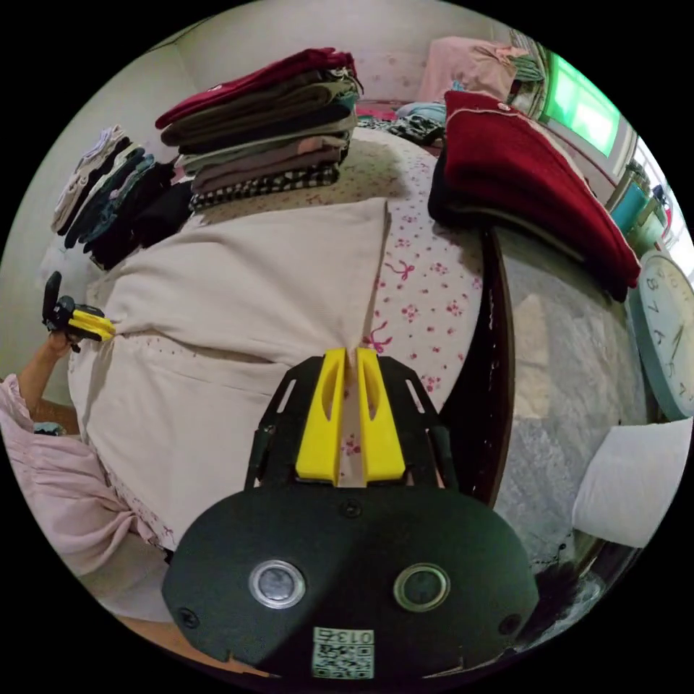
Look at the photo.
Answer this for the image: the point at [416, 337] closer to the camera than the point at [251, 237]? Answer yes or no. yes
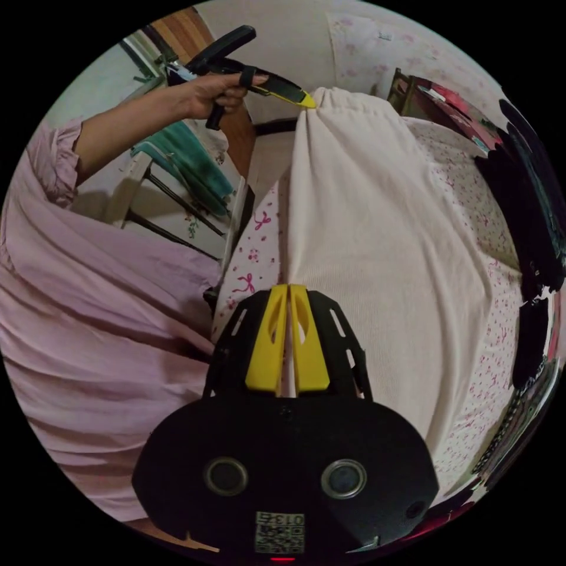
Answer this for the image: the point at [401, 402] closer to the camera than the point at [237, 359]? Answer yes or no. no
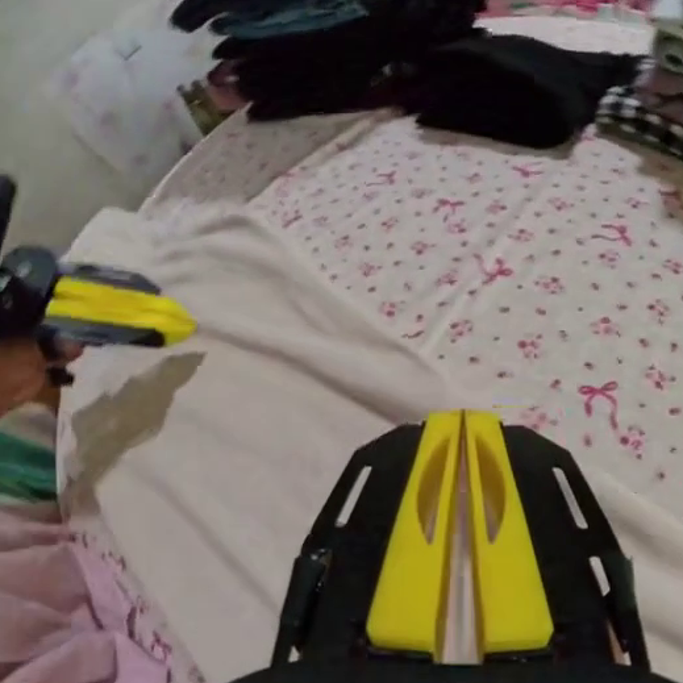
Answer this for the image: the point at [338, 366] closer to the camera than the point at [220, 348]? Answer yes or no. yes
